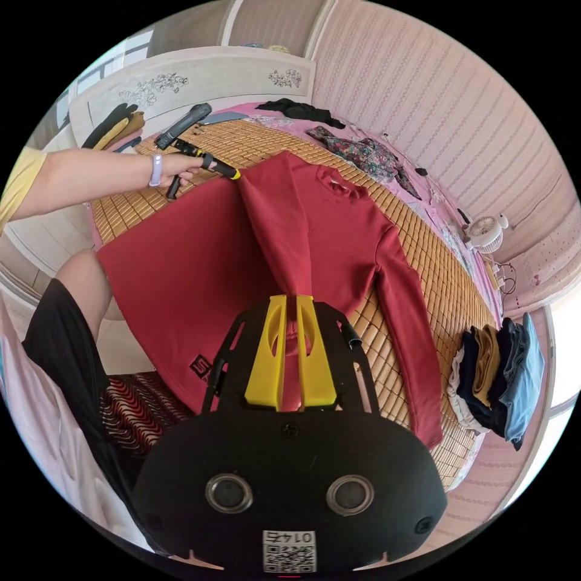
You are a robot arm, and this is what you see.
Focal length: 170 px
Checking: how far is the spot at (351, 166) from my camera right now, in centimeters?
~53.9 centimeters
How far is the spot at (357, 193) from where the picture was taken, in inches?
~16.9 inches
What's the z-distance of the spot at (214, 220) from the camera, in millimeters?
~305 millimeters
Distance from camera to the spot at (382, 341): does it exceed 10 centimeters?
yes
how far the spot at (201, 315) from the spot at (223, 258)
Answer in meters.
~0.106 meters
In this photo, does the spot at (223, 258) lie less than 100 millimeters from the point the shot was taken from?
no
